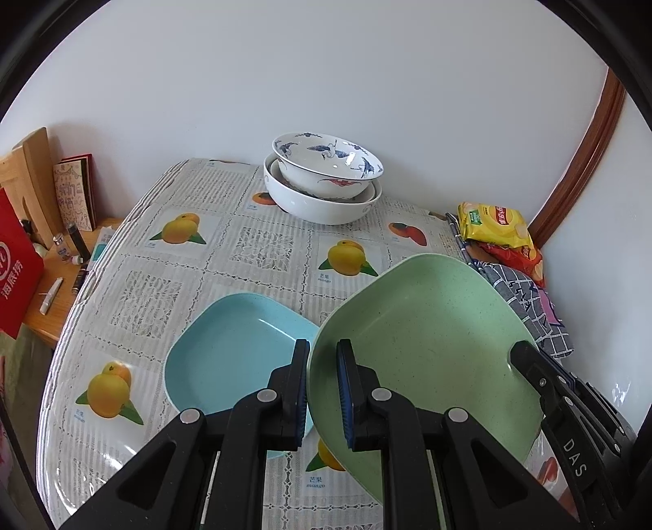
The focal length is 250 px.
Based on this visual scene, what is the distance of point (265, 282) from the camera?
0.982ft

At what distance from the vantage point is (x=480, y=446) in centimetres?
5.1

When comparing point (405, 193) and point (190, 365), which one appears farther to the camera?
point (405, 193)

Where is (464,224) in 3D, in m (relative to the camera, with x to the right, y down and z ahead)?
(0.305, -0.126, 0.464)

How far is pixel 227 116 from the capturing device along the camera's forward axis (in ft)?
1.267

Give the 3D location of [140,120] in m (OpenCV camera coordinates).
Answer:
(-0.394, -0.357, 0.348)

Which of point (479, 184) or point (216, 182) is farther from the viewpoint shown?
point (479, 184)

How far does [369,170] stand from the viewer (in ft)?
1.285

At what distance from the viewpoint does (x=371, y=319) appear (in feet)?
0.453

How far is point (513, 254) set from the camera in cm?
45.0

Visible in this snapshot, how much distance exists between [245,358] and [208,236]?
18.4 cm

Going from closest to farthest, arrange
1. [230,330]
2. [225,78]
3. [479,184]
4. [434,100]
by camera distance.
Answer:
[230,330] → [225,78] → [434,100] → [479,184]

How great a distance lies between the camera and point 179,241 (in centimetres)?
30.4

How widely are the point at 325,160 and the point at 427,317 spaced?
38.2 centimetres

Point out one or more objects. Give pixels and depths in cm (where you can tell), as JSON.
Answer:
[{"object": "low wooden side table", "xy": [53, 294]}, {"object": "red bag", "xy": [16, 269]}, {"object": "pale green square plate", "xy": [428, 318], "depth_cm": 15.1}, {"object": "light blue square plate", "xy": [232, 347], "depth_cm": 23.3}]

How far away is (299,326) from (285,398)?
16.5cm

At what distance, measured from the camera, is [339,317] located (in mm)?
120

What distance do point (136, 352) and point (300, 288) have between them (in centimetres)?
20.9
